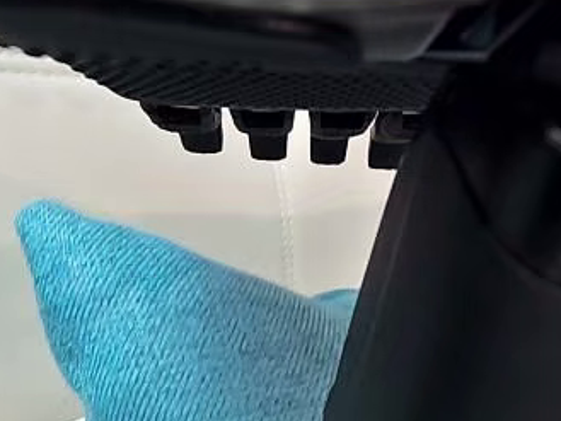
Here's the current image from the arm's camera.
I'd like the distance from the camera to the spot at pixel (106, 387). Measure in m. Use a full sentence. The camera sees the spot at pixel (106, 387) at a depth of 0.142m.
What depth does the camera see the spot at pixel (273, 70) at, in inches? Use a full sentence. The estimated depth of the spot at pixel (273, 70) from the camera is 2.5in.
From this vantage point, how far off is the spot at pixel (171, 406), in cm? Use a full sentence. The camera sees the spot at pixel (171, 406) at a depth of 13.8cm.
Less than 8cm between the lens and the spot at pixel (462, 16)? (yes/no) yes
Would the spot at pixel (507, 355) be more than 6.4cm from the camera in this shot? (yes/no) no
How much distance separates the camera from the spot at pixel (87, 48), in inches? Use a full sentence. The z-distance from the camera to the spot at pixel (87, 48) is 2.5in.
